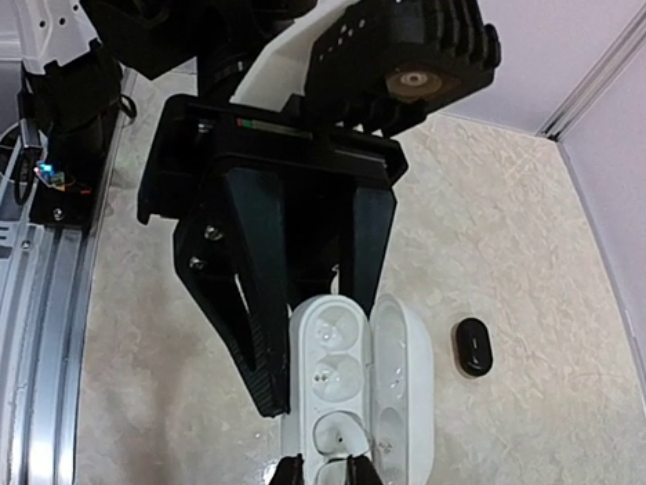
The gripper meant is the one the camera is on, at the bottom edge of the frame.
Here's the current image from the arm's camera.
Question: Tool tip moves 5.7 centimeters along its heading. Still short of the white charging case at (x=360, y=400) afterwards? (Y/N)
Answer: N

Question: left or right of the jaws: the white charging case at (x=360, y=400)
Reply in plain English.
Answer: In the photo, the white charging case at (x=360, y=400) is found to the right of the gripper.

